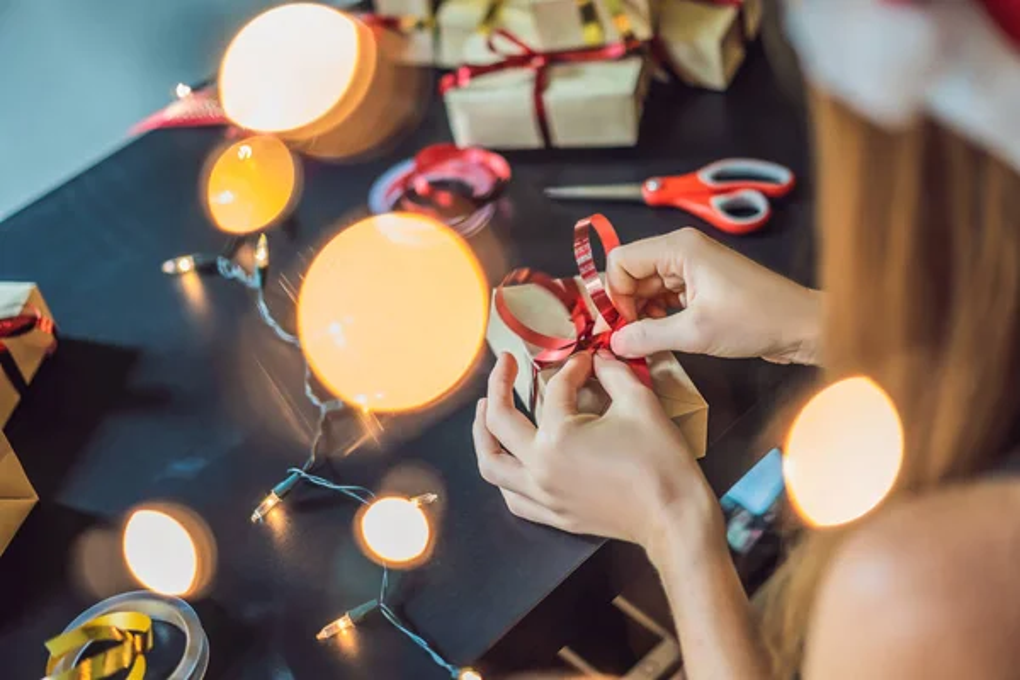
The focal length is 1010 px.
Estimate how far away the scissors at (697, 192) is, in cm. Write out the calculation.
Edges: (545, 189), (792, 189)
Physical size across the line of sight: about 20.2 cm
Apparent size = 792 - 545 = 247 px
Distance = focal length * physical size / apparent size = 1010 * 20.2 / 247 = 82.6 cm
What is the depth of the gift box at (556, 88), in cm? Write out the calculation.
Edges: (439, 88), (646, 88)
Physical size across the line of sight: about 18.4 cm
Apparent size = 646 - 439 = 207 px
Distance = focal length * physical size / apparent size = 1010 * 18.4 / 207 = 89.8 cm
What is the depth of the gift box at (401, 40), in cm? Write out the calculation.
Edges: (362, 20), (431, 28)
Physical size across the line of sight: about 7.1 cm
Apparent size = sqrt((431 - 362)^2 + (28 - 20)^2) = 69 px
Distance = focal length * physical size / apparent size = 1010 * 7.1 / 69 = 103.9 cm
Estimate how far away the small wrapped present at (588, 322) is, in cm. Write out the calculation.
Edges: (579, 221), (704, 456)
Physical size across the line of sight: about 18.4 cm
Apparent size = sqrt((704 - 579)^2 + (456 - 221)^2) = 266 px
Distance = focal length * physical size / apparent size = 1010 * 18.4 / 266 = 69.9 cm
